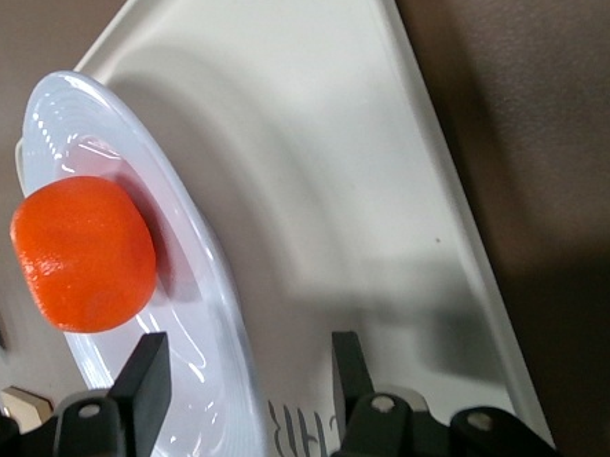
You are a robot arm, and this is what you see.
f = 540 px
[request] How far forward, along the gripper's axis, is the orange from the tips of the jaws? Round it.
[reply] 6 cm.
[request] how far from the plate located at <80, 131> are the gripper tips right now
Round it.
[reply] 13 cm.
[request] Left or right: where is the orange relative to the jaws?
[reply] Left.
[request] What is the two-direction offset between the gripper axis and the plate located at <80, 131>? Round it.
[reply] Left by 8 cm / up by 6 cm.
